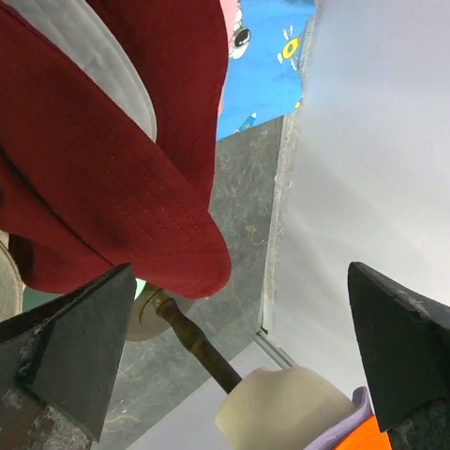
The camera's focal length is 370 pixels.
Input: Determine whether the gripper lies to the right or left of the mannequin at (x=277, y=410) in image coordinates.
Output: Left
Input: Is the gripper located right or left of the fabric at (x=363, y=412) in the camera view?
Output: Left
